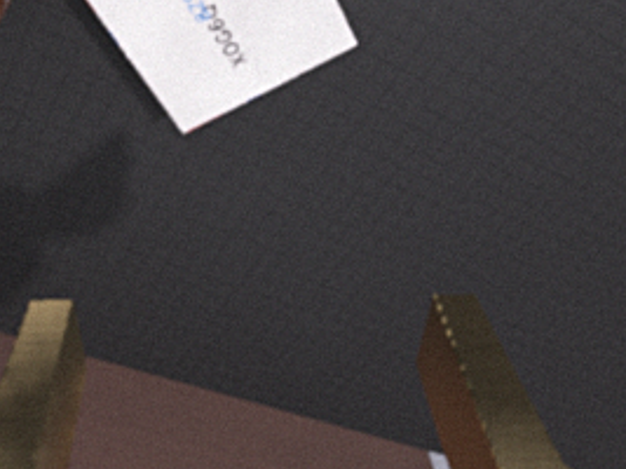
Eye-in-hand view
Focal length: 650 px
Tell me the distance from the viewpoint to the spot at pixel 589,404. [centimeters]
60.1 centimeters
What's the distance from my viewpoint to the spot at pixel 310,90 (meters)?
0.351 meters
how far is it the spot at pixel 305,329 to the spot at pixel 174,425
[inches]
13.2 inches
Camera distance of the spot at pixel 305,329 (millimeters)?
481 millimeters
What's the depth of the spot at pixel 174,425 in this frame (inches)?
29.1 inches
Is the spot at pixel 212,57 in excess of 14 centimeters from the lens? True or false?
true
